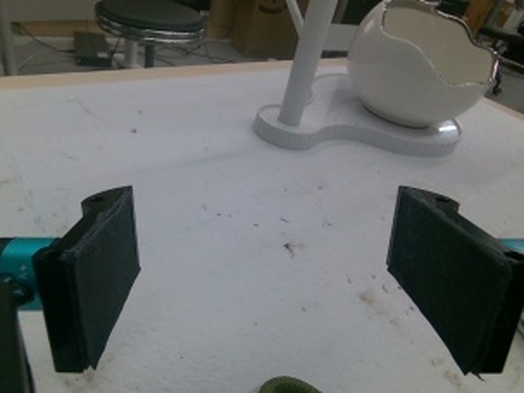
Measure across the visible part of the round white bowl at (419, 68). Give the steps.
Physical size ≈ 12.4 cm
Edges: (356, 36), (479, 98)
Apparent size = √((479 − 356)² + (98 − 36)²) = 138 px
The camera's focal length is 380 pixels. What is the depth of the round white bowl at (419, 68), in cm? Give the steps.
Depth = focal length × physical size / apparent size = 380 × 12.4 / 138 = 34.1 cm
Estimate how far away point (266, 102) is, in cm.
38.6
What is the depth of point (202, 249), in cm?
20.8
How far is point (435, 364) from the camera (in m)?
0.177
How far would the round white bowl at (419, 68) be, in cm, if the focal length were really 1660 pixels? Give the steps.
Depth = focal length × physical size / apparent size = 1660 × 12.4 / 138 = 149.2 cm
